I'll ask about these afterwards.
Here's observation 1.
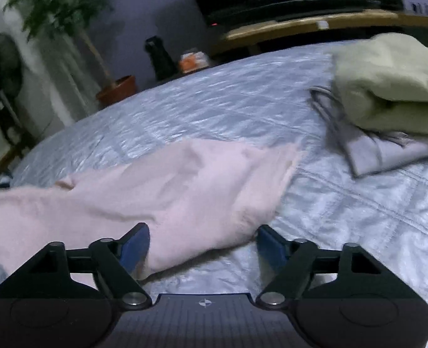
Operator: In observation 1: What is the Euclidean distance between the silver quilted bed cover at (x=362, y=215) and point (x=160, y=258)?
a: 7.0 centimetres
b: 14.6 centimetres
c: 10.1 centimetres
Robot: b: 14.6 centimetres
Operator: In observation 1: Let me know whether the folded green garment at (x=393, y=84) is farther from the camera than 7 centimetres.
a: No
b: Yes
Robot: b: Yes
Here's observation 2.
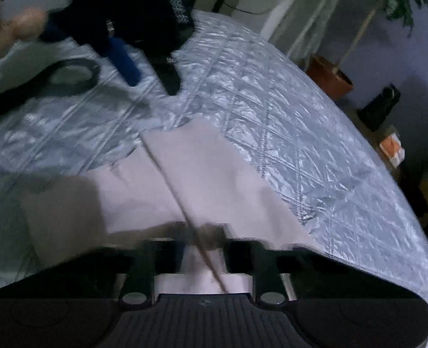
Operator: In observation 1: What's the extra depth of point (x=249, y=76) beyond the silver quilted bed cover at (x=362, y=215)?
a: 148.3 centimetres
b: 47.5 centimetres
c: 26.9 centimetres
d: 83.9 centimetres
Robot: c: 26.9 centimetres
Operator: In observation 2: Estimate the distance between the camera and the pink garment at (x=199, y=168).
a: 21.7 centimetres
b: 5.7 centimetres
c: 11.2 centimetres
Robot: a: 21.7 centimetres
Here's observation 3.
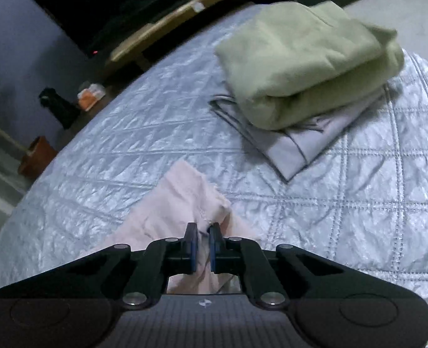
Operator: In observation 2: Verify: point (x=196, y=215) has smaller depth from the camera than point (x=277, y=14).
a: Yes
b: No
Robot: a: Yes
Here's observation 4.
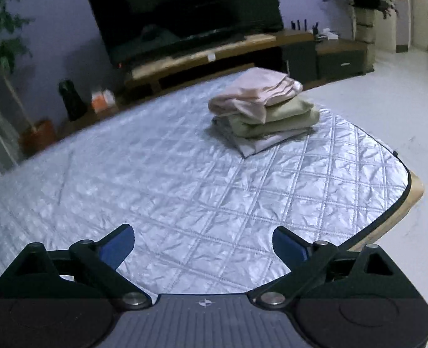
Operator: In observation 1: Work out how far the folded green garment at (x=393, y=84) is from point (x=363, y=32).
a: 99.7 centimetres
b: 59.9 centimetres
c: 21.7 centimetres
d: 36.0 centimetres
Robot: a: 99.7 centimetres
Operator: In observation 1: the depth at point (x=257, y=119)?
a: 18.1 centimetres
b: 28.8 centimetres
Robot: b: 28.8 centimetres
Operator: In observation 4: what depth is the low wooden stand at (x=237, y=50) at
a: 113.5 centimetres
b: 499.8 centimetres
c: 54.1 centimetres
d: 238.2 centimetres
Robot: a: 113.5 centimetres
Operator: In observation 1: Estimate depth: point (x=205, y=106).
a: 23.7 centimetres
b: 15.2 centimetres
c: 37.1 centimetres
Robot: c: 37.1 centimetres
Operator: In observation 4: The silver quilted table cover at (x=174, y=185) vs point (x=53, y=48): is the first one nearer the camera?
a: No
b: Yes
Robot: b: Yes
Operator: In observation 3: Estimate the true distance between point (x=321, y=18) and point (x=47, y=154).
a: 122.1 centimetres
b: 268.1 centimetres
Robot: a: 122.1 centimetres
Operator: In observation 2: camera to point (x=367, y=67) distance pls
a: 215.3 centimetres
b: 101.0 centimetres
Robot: b: 101.0 centimetres
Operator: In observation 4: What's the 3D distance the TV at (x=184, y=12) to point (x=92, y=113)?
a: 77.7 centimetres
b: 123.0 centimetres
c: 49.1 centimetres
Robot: a: 77.7 centimetres
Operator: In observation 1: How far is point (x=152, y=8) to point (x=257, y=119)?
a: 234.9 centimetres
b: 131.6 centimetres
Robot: b: 131.6 centimetres
